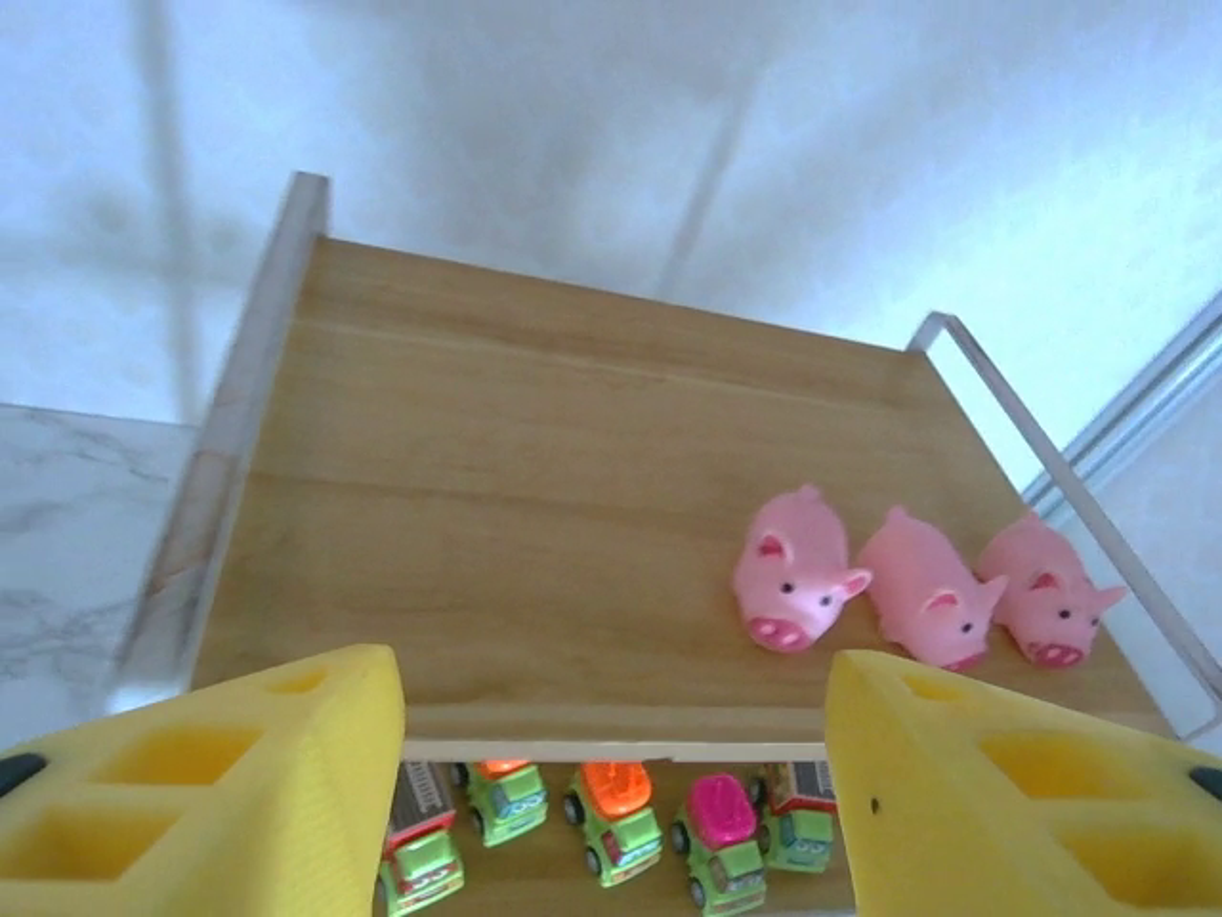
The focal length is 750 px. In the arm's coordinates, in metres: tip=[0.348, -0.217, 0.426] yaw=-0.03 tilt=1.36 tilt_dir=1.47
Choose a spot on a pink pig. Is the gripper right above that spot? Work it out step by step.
Pink pig: at (936, 610)
Spot straight below the gripper: (487, 888)
Gap right in the picture ≈ 0.114 m
Gap up in the picture ≈ 0.077 m
Picture right, in the arm's axes = (cos(yaw), sin(yaw)) = (cos(-0.03), sin(-0.03)) = (1.000, -0.030)
Picture up, in the arm's axes = (-sin(yaw), cos(yaw)) = (0.030, 1.000)
Move = gap right * picture right + gap up * picture up = 0.114 * (1.000, -0.030) + 0.077 * (0.030, 1.000) = (0.116, 0.074) m
Goal = tip + move = (0.348, -0.217) + (0.116, 0.074) = (0.464, -0.143) m
Distance to move = sqrt(0.116^2 + 0.074^2) = 0.138 m
Lined up (within 0.02 m)? 0.138 >= 0.02, so no
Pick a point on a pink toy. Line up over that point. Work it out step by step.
Pink toy: at (795, 581)
Spot straight below the gripper: (487, 888)
Gap right in the picture ≈ 0.069 m
Gap up in the picture ≈ 0.076 m
Picture right, in the arm's axes = (cos(yaw), sin(yaw)) = (cos(-0.03), sin(-0.03)) = (1.000, -0.030)
Picture up, in the arm's axes = (-sin(yaw), cos(yaw)) = (0.030, 1.000)
Move = gap right * picture right + gap up * picture up = 0.069 * (1.000, -0.030) + 0.076 * (0.030, 1.000) = (0.071, 0.074) m
Goal = tip + move = (0.348, -0.217) + (0.071, 0.074) = (0.419, -0.143) m
Distance to move = sqrt(0.071^2 + 0.074^2) = 0.103 m
Lined up before the move (within 0.02 m)? 0.103 >= 0.02, so no
